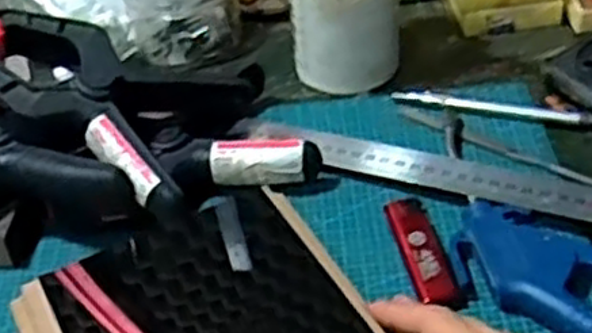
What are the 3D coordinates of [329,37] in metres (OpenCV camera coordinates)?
(0.023, -0.087, 0.613)

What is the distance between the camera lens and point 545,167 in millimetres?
559

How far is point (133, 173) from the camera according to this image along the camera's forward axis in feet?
1.656

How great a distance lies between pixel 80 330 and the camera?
133.4cm

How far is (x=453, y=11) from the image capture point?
2.314 feet

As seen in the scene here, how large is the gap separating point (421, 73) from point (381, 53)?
0.136 feet

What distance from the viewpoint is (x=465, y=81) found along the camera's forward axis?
2.106ft

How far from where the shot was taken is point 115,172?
505 mm

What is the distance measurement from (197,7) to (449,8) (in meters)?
0.196

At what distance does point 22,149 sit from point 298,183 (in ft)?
0.530

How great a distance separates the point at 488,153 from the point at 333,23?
133 millimetres

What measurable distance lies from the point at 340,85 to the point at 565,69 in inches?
6.04

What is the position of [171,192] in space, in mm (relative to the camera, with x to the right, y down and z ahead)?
(-69, 15, 503)

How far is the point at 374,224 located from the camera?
0.541 metres

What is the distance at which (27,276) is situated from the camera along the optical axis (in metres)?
0.535

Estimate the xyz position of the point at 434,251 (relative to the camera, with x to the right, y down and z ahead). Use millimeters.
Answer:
(77, 47, 502)

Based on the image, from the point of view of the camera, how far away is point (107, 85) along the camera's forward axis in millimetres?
528

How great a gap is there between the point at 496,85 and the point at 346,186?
14.6cm
